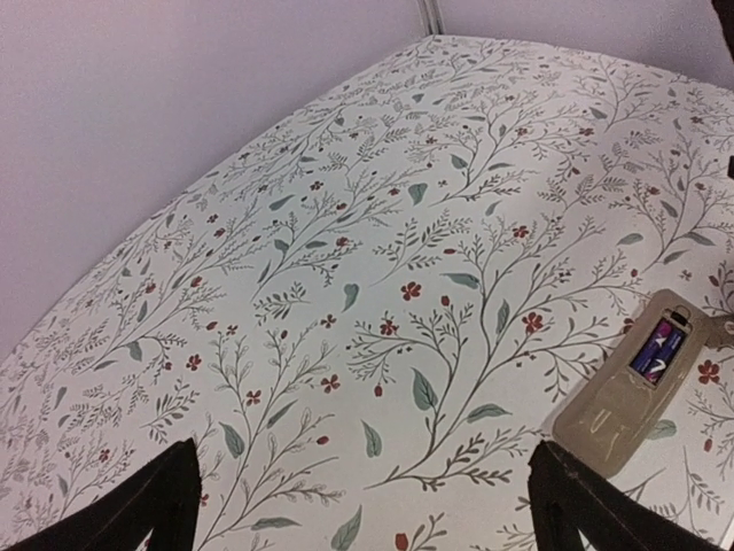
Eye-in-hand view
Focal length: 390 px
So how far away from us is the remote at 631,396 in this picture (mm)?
The camera is 175 millimeters from the remote at 631,396.

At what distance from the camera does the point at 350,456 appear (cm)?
About 22.7 centimeters.

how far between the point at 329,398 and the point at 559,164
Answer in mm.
Best guess: 303 millimeters.

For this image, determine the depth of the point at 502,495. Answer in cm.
Close to 18.4 centimeters.

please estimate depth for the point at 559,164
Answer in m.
0.346 meters from the camera.

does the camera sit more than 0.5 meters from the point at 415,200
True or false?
False.

